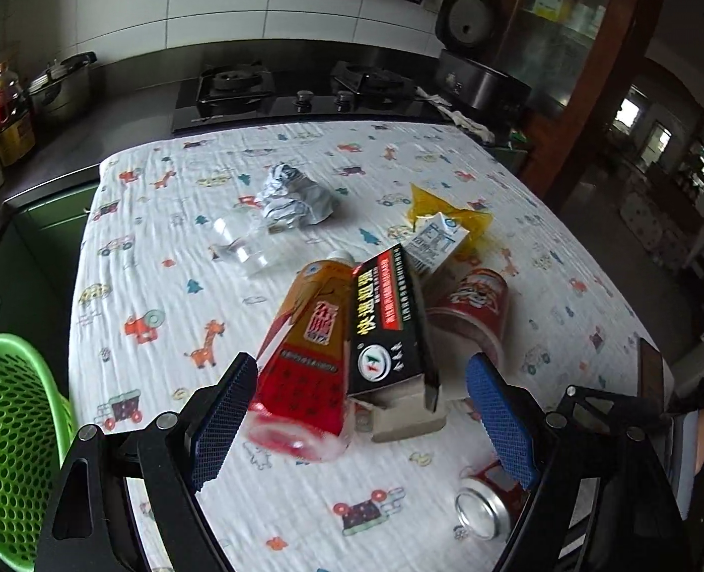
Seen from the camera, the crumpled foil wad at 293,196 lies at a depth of 302 millimeters.
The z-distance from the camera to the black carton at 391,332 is 174 millimeters.
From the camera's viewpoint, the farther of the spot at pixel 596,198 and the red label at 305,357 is the spot at pixel 596,198.
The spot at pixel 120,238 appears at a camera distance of 305 millimeters.
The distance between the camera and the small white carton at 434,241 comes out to 294 millimeters.
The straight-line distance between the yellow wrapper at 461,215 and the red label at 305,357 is 256 millimeters.
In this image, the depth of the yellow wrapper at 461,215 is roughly 337 millimeters.
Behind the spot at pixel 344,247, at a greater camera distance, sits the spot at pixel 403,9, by 452 millimeters.
